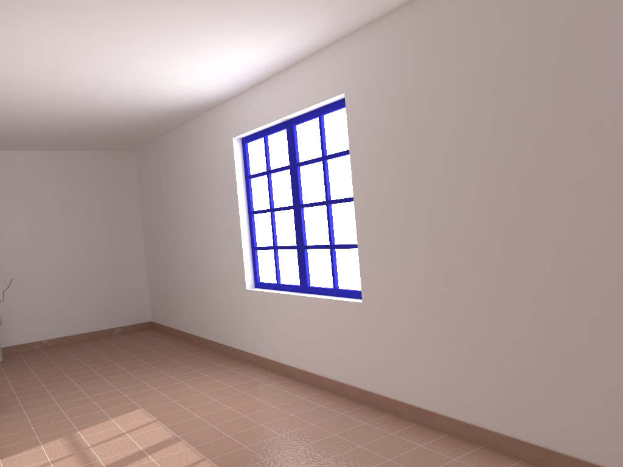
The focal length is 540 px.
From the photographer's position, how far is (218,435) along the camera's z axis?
339 centimetres

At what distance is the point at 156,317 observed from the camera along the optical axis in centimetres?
741

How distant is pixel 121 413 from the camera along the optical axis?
3996mm

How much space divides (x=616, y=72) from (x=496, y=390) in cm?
163

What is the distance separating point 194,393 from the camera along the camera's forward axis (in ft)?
14.2

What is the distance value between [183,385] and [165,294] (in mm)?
2582

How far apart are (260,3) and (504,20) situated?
1.28 m

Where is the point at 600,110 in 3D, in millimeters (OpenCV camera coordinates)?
(1216, -518, 2268)

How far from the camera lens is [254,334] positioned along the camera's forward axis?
16.5 ft

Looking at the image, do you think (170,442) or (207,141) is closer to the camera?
(170,442)

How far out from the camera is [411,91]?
3148 millimetres

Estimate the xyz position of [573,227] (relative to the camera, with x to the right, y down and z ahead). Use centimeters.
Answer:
(117, -3, 241)

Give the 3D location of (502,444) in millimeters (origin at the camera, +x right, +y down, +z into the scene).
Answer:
(996, 1098, 2809)

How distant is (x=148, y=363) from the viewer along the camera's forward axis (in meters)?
5.50

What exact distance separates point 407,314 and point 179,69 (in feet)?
7.92

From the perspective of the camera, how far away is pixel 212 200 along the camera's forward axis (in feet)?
18.2

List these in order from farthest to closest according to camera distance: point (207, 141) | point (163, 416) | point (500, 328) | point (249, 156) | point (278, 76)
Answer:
point (207, 141)
point (249, 156)
point (278, 76)
point (163, 416)
point (500, 328)

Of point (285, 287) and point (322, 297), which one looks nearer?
point (322, 297)

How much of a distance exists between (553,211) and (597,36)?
763 millimetres

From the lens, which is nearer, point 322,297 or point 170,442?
point 170,442

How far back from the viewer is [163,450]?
10.6 ft

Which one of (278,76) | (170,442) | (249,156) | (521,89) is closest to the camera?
(521,89)

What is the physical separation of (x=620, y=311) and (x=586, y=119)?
32.6 inches
